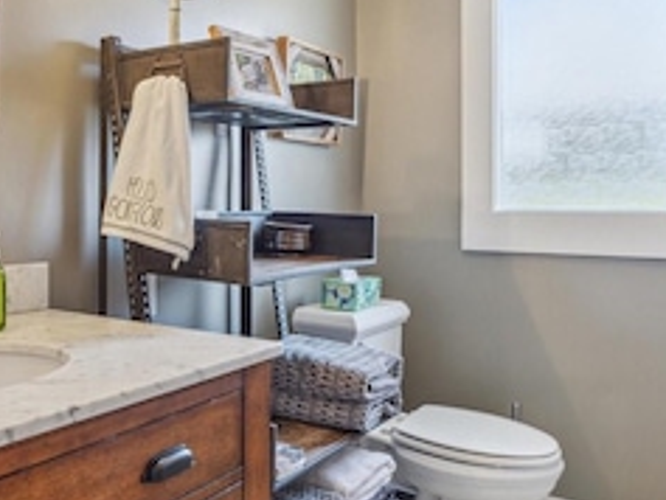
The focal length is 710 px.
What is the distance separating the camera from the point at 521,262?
2520mm

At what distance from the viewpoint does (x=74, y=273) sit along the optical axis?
1505 mm

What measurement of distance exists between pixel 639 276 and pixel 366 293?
83 centimetres

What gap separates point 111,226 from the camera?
1.38 meters

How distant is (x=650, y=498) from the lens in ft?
7.86

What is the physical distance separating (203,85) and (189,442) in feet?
2.54

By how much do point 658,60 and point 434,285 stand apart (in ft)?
3.23

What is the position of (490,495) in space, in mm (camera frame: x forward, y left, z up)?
(1968, -377, -631)

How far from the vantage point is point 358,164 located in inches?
107

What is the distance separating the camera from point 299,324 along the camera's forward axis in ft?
7.06

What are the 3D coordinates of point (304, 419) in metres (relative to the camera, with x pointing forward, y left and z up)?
(1.73, 0.09, -0.40)

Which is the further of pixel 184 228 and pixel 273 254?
pixel 273 254

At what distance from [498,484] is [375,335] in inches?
20.8

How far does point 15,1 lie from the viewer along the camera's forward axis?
134 centimetres

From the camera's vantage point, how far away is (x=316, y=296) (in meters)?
2.38

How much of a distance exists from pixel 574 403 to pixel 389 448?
71 centimetres

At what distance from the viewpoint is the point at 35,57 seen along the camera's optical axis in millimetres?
1390

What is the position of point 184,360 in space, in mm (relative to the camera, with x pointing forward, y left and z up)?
(1029, 229, -162)

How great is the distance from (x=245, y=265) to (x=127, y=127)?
379mm
